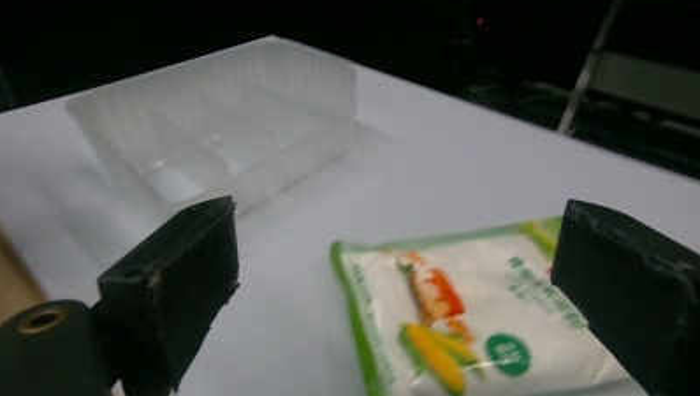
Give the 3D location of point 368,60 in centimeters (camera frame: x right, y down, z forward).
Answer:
(8.0, -58.7, 163.6)

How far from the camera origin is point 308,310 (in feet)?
0.908

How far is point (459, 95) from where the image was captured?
1.994 meters

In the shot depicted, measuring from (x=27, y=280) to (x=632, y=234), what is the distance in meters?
0.377

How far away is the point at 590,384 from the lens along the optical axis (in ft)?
0.727

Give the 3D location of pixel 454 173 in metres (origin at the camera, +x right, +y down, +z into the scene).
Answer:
(0.113, -0.026, 0.409)

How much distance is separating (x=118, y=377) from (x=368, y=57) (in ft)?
5.549

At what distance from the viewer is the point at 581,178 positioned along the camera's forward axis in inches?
16.00

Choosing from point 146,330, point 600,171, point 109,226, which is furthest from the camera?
point 600,171

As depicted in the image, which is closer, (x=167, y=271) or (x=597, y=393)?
(x=167, y=271)

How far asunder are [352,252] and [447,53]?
1783 mm

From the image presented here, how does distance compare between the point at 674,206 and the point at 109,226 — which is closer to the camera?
the point at 109,226

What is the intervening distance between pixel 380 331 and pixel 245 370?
9.1cm

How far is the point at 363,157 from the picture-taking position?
0.427 metres

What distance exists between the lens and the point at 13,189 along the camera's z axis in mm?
375

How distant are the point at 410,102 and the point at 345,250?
31.3cm

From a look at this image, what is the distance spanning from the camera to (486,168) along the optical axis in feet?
1.366

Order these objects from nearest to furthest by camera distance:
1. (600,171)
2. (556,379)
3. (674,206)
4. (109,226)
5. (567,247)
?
1. (567,247)
2. (556,379)
3. (109,226)
4. (674,206)
5. (600,171)

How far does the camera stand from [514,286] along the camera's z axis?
0.864 ft

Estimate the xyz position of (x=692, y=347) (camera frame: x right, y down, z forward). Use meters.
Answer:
(0.055, 0.024, 0.060)

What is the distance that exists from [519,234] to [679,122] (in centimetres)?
202.1

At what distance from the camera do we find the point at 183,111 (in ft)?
1.317

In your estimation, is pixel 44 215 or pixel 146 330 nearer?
pixel 146 330
